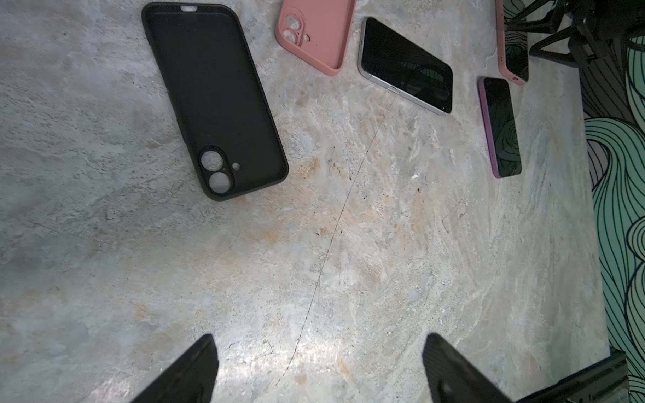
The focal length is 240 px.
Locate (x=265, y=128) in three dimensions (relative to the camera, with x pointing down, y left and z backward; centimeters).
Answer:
(-6.1, 5.2, -21.6)

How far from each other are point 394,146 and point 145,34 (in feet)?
0.823

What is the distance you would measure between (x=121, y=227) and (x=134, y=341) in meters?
0.074

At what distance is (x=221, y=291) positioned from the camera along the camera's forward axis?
7.37 inches

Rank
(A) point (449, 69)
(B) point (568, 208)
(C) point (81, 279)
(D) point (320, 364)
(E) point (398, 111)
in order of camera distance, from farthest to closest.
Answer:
(B) point (568, 208) → (A) point (449, 69) → (E) point (398, 111) → (D) point (320, 364) → (C) point (81, 279)

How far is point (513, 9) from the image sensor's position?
1.429 feet

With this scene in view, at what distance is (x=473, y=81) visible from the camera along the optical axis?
1.234 feet

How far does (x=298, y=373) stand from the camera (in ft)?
0.675

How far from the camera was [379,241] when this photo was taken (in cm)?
26.1

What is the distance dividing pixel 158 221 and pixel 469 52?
0.468 meters

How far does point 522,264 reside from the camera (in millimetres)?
382

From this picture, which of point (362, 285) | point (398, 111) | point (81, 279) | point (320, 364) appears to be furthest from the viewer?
point (398, 111)

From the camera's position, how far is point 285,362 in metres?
0.202

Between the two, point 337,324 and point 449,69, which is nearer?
point 337,324

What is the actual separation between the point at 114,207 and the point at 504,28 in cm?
58.5

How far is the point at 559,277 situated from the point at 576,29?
1.207ft

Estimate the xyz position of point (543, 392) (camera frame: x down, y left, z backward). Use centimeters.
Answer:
(27.8, -34.5, -36.7)

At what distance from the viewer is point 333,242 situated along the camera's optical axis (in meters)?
0.237

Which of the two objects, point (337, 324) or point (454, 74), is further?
point (454, 74)

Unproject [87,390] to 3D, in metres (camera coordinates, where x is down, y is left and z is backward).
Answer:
(0.113, 0.150, -0.146)

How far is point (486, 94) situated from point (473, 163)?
10.4cm

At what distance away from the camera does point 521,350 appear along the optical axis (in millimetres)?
354

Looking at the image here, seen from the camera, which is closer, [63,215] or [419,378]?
[63,215]
